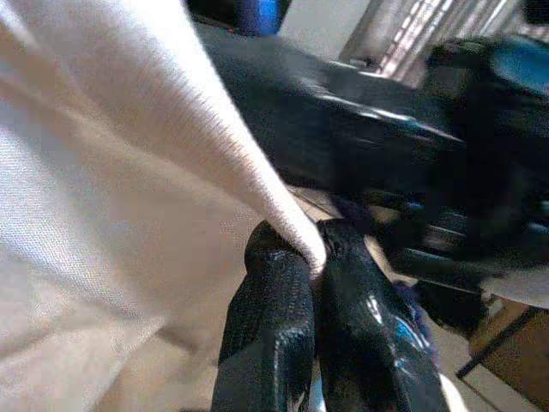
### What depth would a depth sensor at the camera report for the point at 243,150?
About 6.2 cm

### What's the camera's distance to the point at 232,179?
About 6.5 cm

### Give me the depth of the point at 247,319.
About 6.0 cm

